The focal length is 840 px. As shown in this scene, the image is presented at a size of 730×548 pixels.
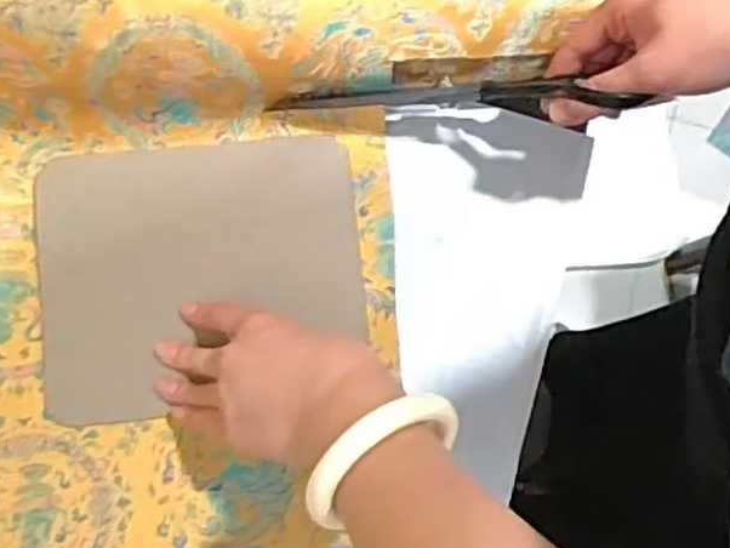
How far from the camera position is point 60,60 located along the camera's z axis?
49.7cm

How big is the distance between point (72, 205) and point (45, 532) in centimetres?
20.1

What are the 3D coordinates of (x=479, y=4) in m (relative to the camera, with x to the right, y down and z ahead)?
(0.068, -0.159, 0.500)

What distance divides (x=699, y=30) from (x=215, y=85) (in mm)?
276

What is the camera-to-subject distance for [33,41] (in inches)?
19.31

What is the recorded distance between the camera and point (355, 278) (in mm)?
550

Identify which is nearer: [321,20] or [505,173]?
[321,20]

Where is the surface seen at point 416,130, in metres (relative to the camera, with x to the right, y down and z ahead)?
(0.034, -0.096, 0.565)

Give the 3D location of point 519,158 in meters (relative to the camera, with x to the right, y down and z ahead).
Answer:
(0.103, -0.077, 0.563)

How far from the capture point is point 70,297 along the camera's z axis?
53.7 cm

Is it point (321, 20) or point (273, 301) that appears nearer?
point (321, 20)

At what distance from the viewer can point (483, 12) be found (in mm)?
501

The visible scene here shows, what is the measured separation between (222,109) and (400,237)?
0.140 m

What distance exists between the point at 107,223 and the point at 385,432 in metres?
0.273

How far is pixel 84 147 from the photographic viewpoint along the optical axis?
21.72 inches

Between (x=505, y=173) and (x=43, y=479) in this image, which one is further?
(x=505, y=173)

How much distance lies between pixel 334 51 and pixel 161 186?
14.4cm

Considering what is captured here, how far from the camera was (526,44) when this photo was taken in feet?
1.682

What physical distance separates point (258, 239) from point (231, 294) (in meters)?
0.040

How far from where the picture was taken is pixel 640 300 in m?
1.224

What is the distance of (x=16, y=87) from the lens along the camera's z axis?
508 mm
